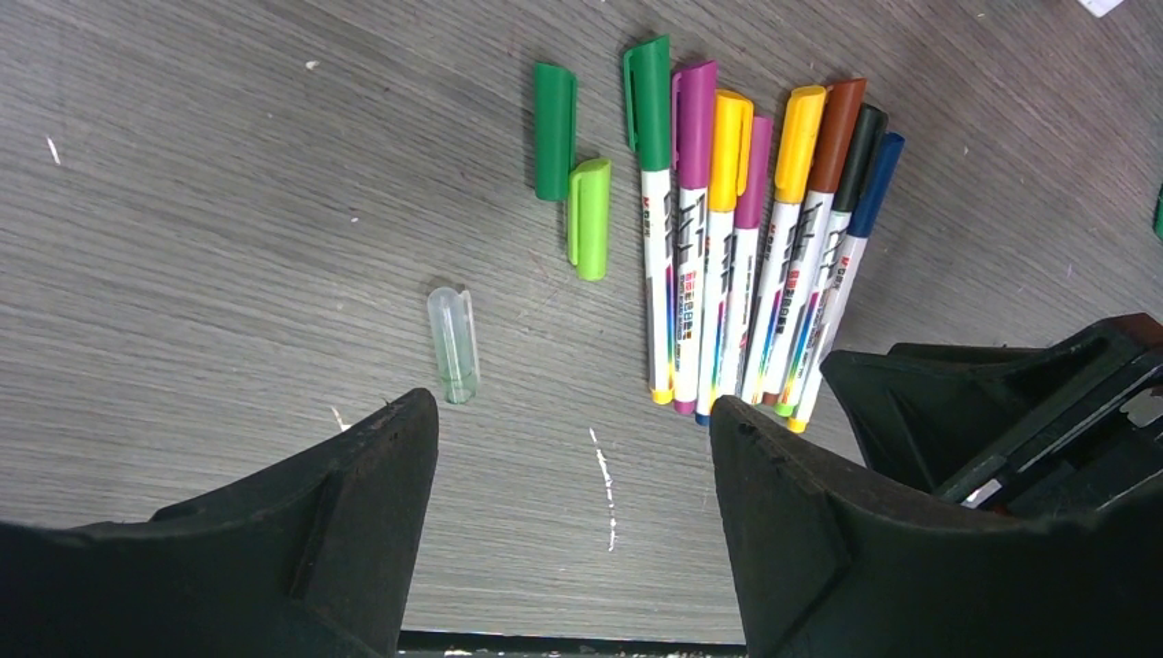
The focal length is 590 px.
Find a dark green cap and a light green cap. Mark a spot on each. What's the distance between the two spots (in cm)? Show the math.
Dark green cap: pixel (553, 130), depth ≈ 18.5 cm
Light green cap: pixel (589, 217), depth ≈ 20.1 cm
Offset across the image ≈ 2.6 cm
Depth offset = 20.1 - 18.5 = 1.6 cm
Distance = √(offset across the image² + depth offset²) = √(2.6² + 1.6²) = 3.1 cm
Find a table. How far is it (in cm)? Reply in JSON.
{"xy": [206, 206], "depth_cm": 17.2}
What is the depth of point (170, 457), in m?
0.202
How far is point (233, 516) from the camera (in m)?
0.070
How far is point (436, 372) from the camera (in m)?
0.221
